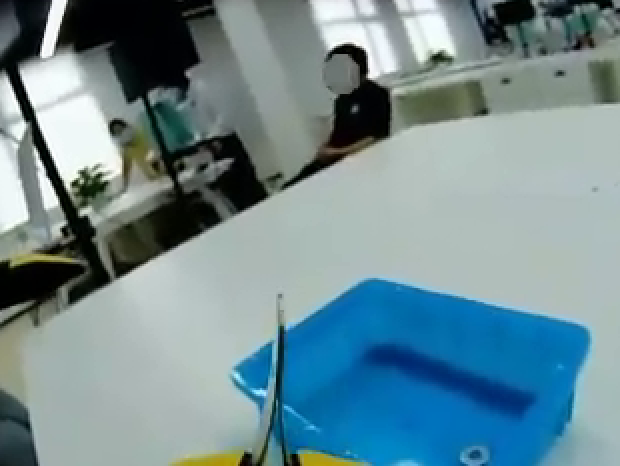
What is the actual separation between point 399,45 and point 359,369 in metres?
5.935

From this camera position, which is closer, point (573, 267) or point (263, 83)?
point (573, 267)

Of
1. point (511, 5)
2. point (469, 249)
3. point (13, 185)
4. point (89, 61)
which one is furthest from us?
point (511, 5)

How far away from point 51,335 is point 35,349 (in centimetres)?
4.3

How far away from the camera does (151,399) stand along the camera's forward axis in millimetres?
326

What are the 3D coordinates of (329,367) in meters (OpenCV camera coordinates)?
(0.014, 0.090, 0.276)

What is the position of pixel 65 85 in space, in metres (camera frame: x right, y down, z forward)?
(-2.397, -1.511, 3.523)

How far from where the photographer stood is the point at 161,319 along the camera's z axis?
0.487m

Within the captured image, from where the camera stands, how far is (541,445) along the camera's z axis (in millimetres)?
154

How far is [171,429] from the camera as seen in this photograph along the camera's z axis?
27.9 cm

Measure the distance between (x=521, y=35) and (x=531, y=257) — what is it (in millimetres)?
5276

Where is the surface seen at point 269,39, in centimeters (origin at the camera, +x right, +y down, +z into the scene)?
(-34.4, -179.2, 360.5)

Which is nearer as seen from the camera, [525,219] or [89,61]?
[525,219]

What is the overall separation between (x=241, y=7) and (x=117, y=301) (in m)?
3.784

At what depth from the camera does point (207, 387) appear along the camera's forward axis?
32.2 centimetres

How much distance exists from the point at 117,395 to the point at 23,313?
161.29 inches

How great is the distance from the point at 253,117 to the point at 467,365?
460.8cm

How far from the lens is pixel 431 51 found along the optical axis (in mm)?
5189

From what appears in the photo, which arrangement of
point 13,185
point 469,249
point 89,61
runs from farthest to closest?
1. point 89,61
2. point 13,185
3. point 469,249

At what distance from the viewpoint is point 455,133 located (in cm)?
95.7

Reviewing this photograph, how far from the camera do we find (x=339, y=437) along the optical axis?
0.227 m

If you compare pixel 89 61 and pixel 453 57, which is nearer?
pixel 89 61

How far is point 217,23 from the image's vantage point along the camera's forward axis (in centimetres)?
438.5
